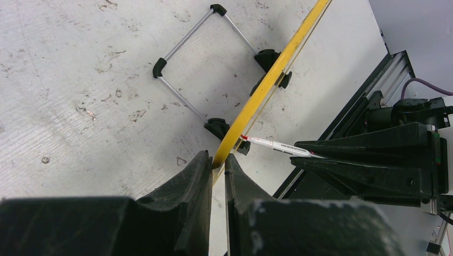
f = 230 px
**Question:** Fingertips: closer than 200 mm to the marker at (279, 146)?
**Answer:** yes

